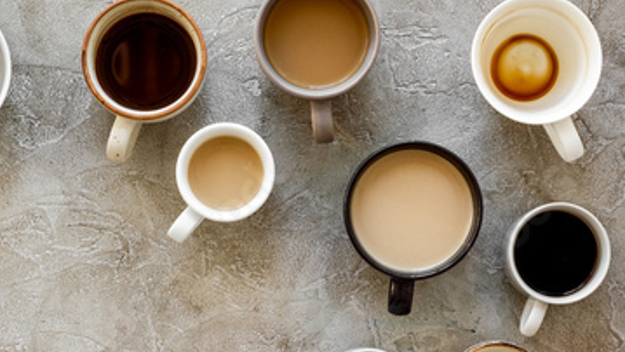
> How far is the beige ceramic mug at (143, 65) located from the milky coffee at (411, 209) in meters?
0.212
> Tell me how wide the milky coffee at (411, 209) is. [meters]
0.084
> the depth at the beige ceramic mug at (143, 65) in meters?
0.632
> distance camera the milky coffee at (411, 209)
[meters]
0.627
